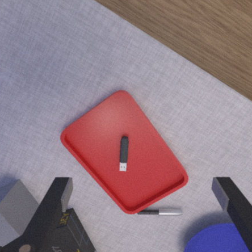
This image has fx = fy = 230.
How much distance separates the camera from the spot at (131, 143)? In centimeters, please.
28.7cm
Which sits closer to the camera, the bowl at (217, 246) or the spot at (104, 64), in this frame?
The spot at (104, 64)
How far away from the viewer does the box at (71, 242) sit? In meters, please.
0.306m
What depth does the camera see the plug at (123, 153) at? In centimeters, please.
28.0cm
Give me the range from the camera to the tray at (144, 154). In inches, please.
11.5in
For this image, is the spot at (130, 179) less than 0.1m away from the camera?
No
